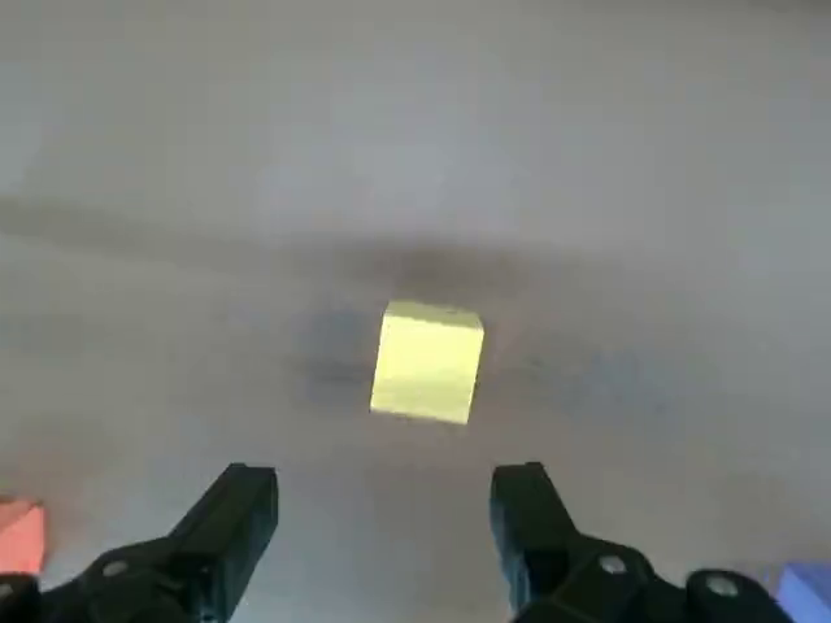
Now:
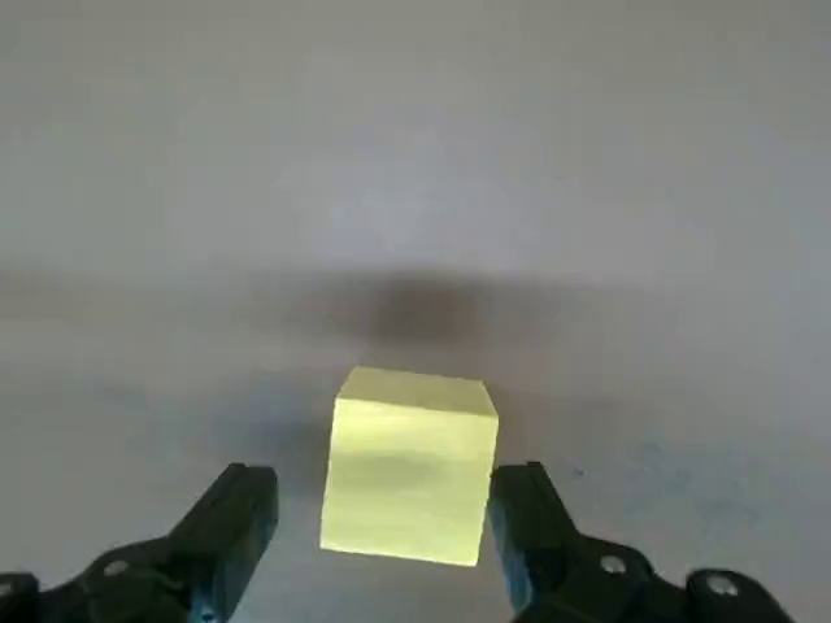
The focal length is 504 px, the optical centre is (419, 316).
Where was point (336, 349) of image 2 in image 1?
[380, 290]
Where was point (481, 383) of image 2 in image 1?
[475, 313]
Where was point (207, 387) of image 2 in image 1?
[291, 312]
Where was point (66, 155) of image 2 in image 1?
[201, 151]
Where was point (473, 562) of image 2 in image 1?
[465, 420]
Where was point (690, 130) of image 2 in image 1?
[627, 147]
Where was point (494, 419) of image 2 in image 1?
[481, 331]
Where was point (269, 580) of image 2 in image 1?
[329, 444]
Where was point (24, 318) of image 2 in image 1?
[169, 262]
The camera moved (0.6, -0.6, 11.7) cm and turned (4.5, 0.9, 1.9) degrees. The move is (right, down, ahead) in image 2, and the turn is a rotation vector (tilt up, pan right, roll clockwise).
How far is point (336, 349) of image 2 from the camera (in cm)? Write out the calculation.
Same point in image 1: (380, 290)
Lens distortion: small
Without the rotation = (380, 290) rotated by (-4.5, -0.9, -1.9) degrees = (372, 331)
Parallax in x = 372 − 336 = 36 px
Pixels from centre = 372 − 419 = -47 px
Depth = (focal length × move right − pixels from centre × move ahead) / parallax = (504 × 0.6 − (-47) × 11.7) / 36 = (302.4 − (-549.9)) / 36 = 852.3 / 36 = 23.7 cm
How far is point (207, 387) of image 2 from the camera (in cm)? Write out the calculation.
Same point in image 1: (291, 312)
Lens distortion: small
Without the rotation = (291, 312) rotated by (-4.5, -0.9, -1.9) degrees = (283, 356)
Parallax in x = 283 − 207 = 76 px
Pixels from centre = 283 − 419 = -136 px
Depth = (focal length × move right − pixels from centre × move ahead) / parallax = (504 × 0.6 − (-136) × 11.7) / 76 = (302.4 − (-1591.2)) / 76 = 1893.6 / 76 = 24.9 cm
